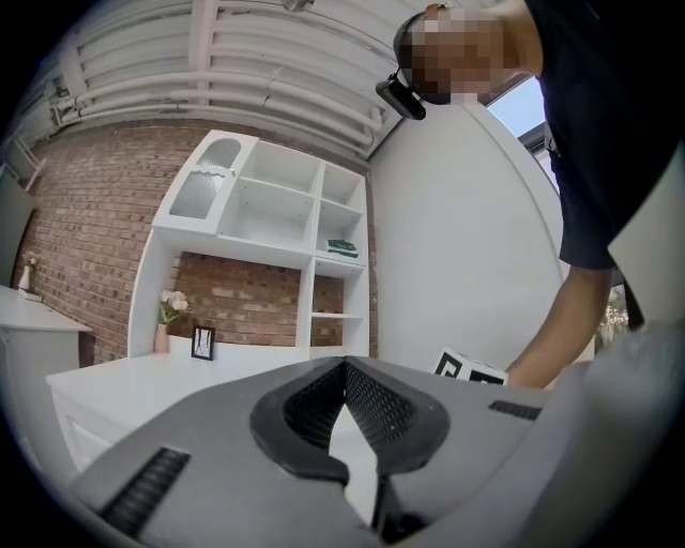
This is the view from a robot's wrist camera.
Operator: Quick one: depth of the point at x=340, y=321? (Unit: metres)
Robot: 1.047
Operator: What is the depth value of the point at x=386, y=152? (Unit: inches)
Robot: 53.7
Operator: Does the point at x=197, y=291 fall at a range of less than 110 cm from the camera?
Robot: Yes.
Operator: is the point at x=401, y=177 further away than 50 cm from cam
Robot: Yes.
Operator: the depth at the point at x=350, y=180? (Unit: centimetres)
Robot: 103.3
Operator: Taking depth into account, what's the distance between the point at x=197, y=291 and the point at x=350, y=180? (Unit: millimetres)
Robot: 1173
